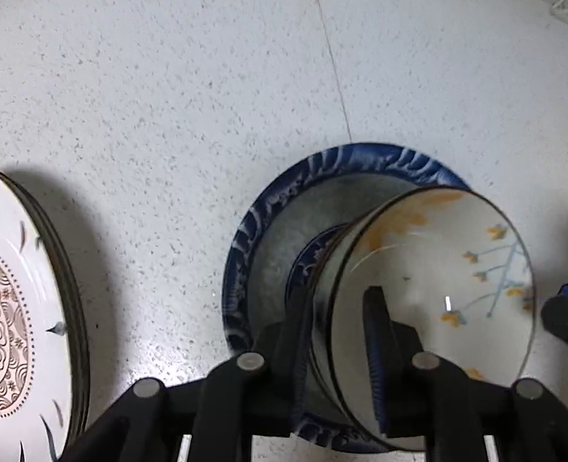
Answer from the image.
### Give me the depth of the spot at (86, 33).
around 8 inches

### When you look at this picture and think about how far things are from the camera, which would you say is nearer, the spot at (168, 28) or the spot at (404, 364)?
the spot at (404, 364)

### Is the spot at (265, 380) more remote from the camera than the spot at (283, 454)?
no

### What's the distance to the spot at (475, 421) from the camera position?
around 2 inches

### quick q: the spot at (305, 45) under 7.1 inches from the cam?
no

